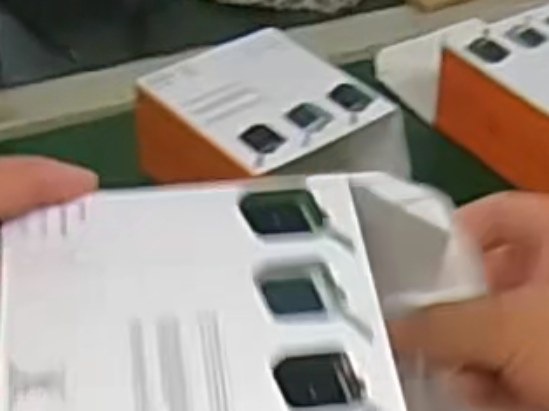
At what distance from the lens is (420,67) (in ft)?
2.418

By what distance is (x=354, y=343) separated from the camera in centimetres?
32.4

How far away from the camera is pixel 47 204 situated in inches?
13.64

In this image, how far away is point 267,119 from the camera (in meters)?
0.590

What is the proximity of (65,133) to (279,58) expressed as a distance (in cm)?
14.6

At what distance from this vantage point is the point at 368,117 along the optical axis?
59.5cm

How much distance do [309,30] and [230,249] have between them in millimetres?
482

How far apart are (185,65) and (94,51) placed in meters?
0.130

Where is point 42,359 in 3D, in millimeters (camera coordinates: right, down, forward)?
(-64, 42, 315)

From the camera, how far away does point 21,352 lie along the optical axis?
0.316 meters

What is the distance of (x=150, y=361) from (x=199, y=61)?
34.8 centimetres

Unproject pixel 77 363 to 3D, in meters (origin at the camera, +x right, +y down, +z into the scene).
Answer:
(-0.054, 0.043, 0.316)

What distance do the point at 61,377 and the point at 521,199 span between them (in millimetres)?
194

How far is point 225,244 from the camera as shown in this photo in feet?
1.132

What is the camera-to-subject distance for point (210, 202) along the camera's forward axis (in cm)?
35.7

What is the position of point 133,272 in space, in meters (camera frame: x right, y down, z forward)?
(-0.042, 0.020, 0.337)

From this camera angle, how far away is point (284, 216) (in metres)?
0.354

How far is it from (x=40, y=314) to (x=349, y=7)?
20.68 inches
